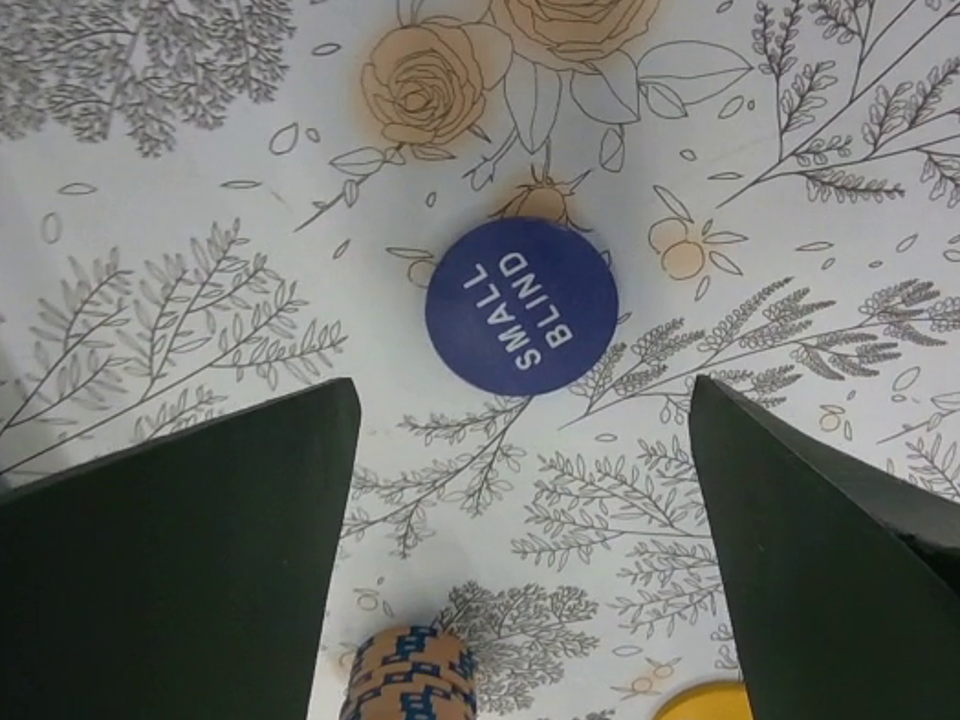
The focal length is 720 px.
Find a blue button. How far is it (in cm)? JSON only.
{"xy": [521, 306], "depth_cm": 17.8}
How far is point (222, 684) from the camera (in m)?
0.08
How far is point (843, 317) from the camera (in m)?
0.19
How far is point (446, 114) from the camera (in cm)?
16.1
